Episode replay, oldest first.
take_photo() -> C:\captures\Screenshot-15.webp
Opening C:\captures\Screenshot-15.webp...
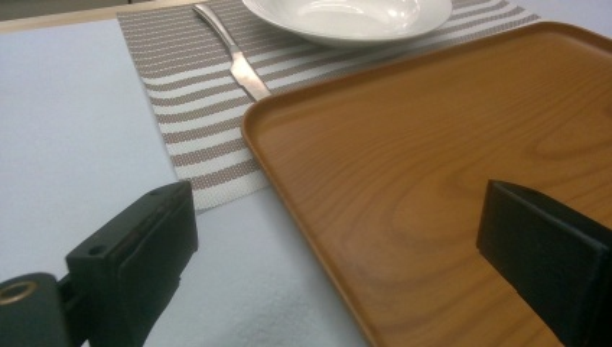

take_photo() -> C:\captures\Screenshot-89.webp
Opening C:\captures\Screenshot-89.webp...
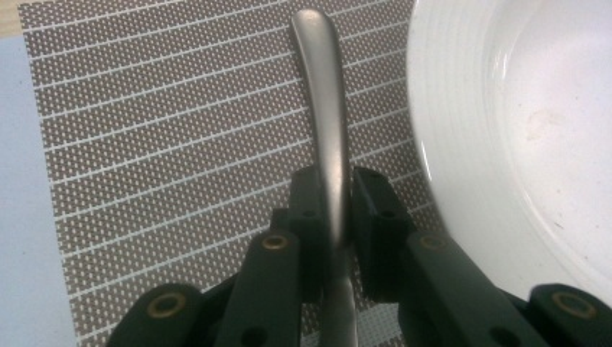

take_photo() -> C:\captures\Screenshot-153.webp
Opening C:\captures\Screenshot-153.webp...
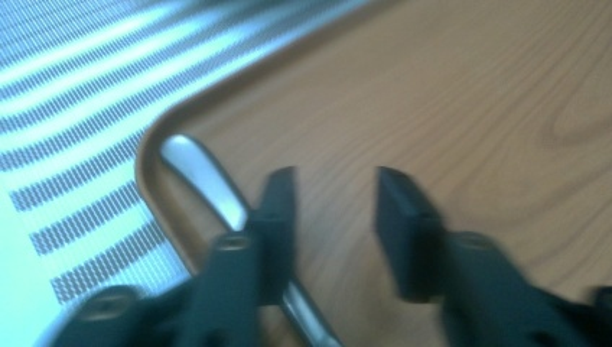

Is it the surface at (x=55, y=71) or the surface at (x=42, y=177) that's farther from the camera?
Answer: Between the surface at (x=55, y=71) and the surface at (x=42, y=177), the one lying at greater depth is the surface at (x=55, y=71).
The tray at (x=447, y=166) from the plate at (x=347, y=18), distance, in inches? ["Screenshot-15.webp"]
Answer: Going straight from the tray at (x=447, y=166) to the plate at (x=347, y=18) covers 8.9 in.
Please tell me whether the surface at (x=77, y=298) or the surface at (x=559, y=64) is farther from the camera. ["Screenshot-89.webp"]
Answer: Between the surface at (x=559, y=64) and the surface at (x=77, y=298), the one that lies farther from the camera is the surface at (x=559, y=64).
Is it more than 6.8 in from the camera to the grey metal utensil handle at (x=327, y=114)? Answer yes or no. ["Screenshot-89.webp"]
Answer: No
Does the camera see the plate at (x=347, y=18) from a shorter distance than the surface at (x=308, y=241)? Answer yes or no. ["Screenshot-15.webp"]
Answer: No
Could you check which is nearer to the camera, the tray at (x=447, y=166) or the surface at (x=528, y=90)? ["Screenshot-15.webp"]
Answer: Of the tray at (x=447, y=166) and the surface at (x=528, y=90), nearest the camera position is the tray at (x=447, y=166).
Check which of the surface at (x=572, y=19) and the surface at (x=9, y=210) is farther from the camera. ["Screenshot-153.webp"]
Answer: Checking the surface at (x=572, y=19) against the surface at (x=9, y=210), the farther from the camera turns out to be the surface at (x=572, y=19).
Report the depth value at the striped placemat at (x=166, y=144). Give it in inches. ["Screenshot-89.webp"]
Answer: The camera depth at the striped placemat at (x=166, y=144) is 4.4 in.
